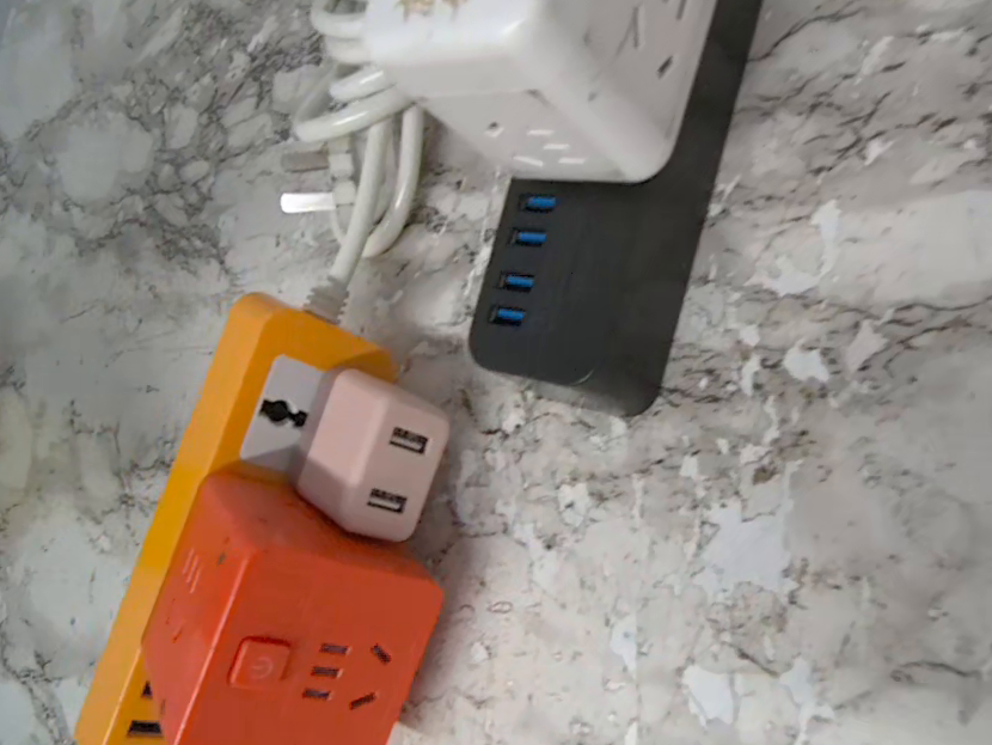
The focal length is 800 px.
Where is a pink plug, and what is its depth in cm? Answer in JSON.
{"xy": [380, 434], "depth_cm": 23.4}
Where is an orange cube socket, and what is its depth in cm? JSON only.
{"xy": [292, 623], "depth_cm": 21.3}
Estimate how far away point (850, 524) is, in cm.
19.6
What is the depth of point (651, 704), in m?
0.216
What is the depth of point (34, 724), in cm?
38.6
